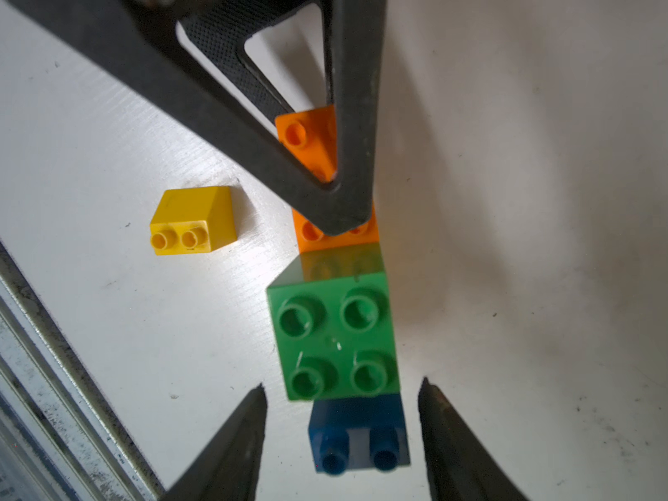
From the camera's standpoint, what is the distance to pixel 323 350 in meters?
0.08

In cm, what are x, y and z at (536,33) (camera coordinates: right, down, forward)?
(10.1, -10.1, 13.8)

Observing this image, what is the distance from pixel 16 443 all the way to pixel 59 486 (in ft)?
0.14

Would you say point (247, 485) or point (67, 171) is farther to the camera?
point (67, 171)

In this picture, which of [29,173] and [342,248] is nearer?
[342,248]

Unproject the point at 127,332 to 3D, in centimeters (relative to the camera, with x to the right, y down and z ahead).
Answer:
(-13.8, 5.1, 18.8)

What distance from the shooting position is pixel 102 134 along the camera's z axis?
16.2 centimetres

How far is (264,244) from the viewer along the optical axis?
0.17 metres

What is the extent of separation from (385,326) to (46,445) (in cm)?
28.8

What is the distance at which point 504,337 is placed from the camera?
17.2 centimetres

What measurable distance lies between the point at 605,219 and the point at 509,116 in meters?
0.08

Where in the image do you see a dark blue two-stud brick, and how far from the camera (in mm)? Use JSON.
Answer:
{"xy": [358, 433], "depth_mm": 90}

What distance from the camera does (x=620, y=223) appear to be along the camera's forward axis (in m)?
0.15

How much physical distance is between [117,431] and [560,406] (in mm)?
305

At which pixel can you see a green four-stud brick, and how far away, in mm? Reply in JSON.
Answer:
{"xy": [334, 338], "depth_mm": 78}

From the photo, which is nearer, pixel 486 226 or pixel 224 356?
pixel 486 226

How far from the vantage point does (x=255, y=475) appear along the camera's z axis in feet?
0.29

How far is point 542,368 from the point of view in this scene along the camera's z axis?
0.17 meters

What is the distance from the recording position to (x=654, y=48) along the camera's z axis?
0.14 metres
